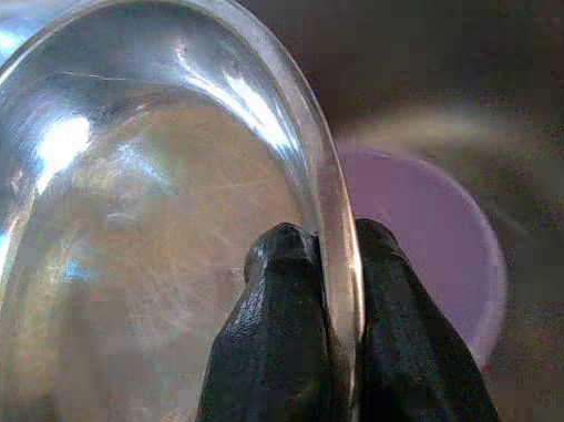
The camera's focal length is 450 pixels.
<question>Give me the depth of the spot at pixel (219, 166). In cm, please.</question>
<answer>12.9</answer>
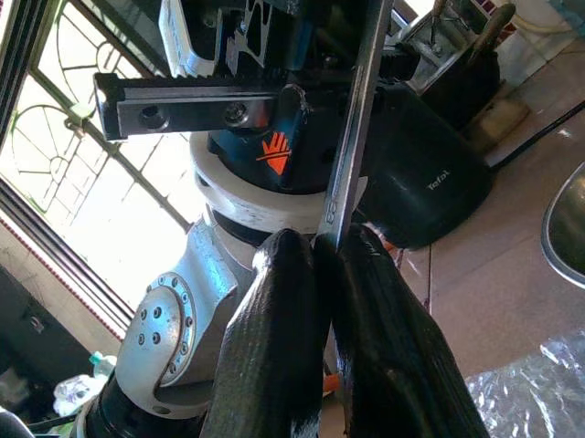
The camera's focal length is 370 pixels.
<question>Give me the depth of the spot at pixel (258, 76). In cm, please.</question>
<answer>9.8</answer>
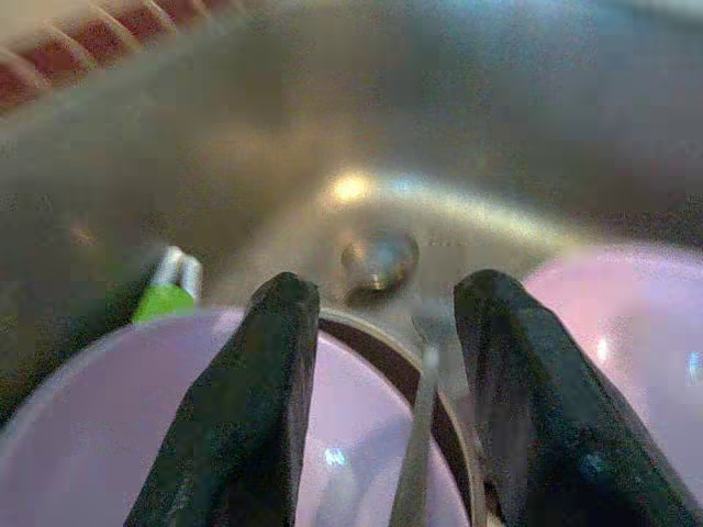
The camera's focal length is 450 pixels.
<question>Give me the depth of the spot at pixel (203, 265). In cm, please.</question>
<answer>24.0</answer>
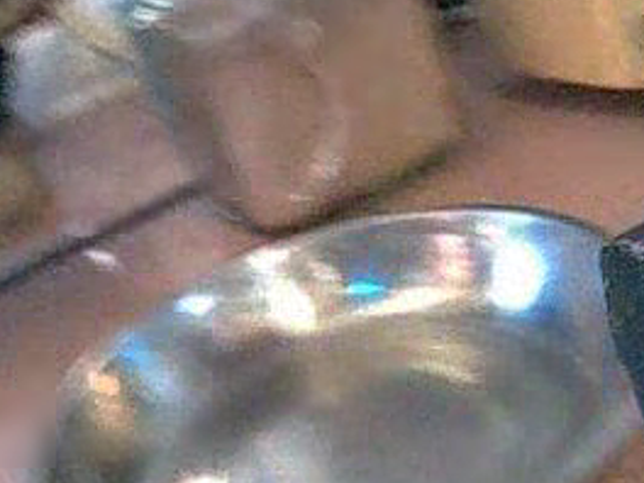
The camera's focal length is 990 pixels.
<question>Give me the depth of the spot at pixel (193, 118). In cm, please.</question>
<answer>45.4</answer>
